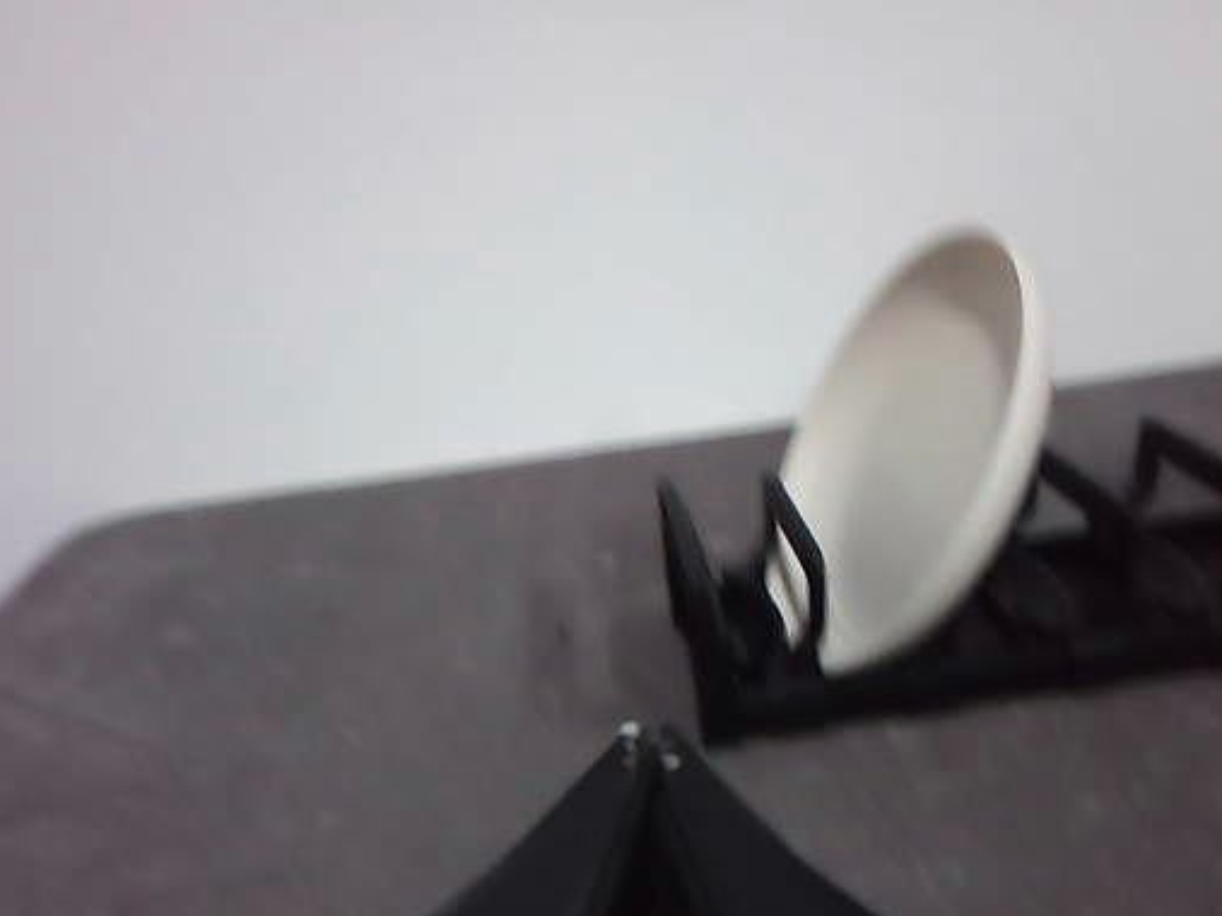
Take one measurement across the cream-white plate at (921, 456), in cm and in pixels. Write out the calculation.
True size ≈ 18.7 cm
Edges: (824, 673), (998, 239)
Size in the image = √((998 − 824)² + (673 − 239)²) = 468 px
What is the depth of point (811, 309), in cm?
79.1
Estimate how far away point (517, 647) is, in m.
0.551
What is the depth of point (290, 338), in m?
0.757
